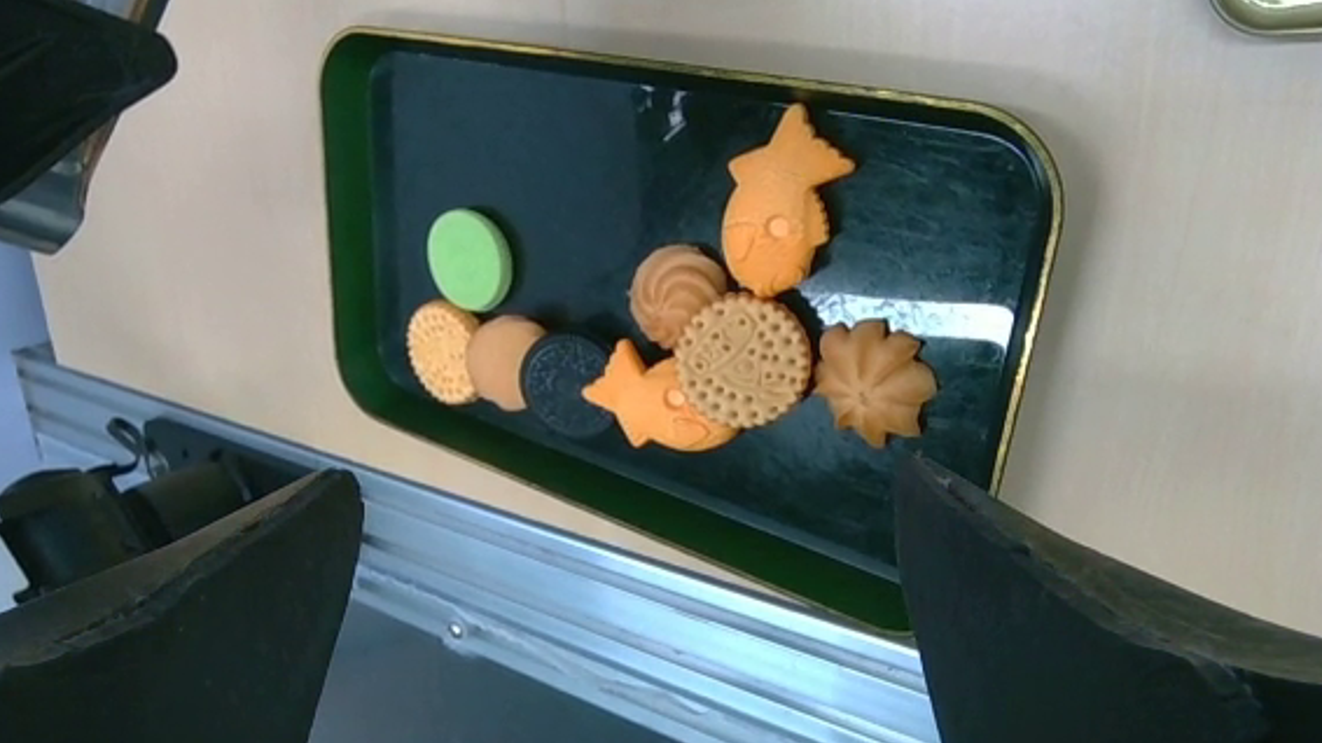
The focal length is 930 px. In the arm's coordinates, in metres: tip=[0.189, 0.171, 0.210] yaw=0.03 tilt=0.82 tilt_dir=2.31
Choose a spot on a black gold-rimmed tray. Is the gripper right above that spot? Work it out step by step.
Black gold-rimmed tray: at (596, 155)
Spot straight below the gripper: (975, 290)
Offset right in the picture ≈ -0.147 m
Offset up in the picture ≈ 0.038 m
Picture right, in the arm's axes = (cos(yaw), sin(yaw)) = (cos(0.03), sin(0.03)) = (1.000, 0.030)
Picture up, in the arm's axes = (-sin(yaw), cos(yaw)) = (-0.030, 1.000)
Move = offset right × picture right + offset up × picture up = -0.147 × (1.000, 0.030) + 0.038 × (-0.030, 1.000) = (-0.148, 0.034) m
New position = tip + move = (0.189, 0.171) + (-0.148, 0.034) = (0.041, 0.205) m
Distance to move = √((-0.148)² + 0.034²) = 0.152 m
Lined up (within 0.02 m)? 0.152 ≥ 0.02, so no
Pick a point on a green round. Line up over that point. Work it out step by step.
Green round: at (468, 244)
Spot straight below the gripper: (975, 290)
Offset right in the picture ≈ -0.212 m
Offset up in the picture ≈ 0.000 m
Picture right, in the arm's axes = (cos(yaw), sin(yaw)) = (cos(0.03), sin(0.03)) = (1.000, 0.030)
Picture up, in the arm's axes = (-sin(yaw), cos(yaw)) = (-0.030, 1.000)
Move = offset right × picture right + offset up × picture up = -0.212 × (1.000, 0.030) + 0.000 × (-0.030, 1.000) = (-0.212, -0.006) m
New position = tip + move = (0.189, 0.171) + (-0.212, -0.006) = (-0.023, 0.165) m
Distance to move = √((-0.212)² + (-0.006)²) = 0.212 m
Lined up to begin with (within 0.02 m)? 0.212 ≥ 0.02, so no
